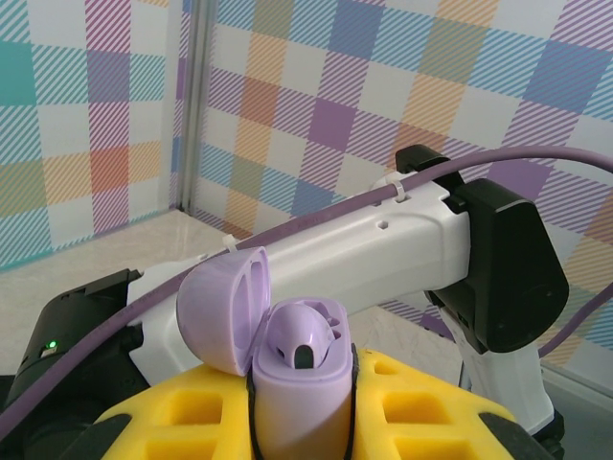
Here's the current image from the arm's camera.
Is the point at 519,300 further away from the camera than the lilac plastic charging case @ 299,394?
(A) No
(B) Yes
B
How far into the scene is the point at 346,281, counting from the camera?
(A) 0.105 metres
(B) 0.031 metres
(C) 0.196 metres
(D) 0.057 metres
C
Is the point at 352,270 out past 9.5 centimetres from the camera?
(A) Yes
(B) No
A
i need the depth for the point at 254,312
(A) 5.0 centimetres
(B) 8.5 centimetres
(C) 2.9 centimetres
B
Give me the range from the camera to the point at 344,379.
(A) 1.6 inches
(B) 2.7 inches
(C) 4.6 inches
B
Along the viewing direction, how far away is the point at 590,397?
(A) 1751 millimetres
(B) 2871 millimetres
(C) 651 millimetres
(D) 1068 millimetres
C
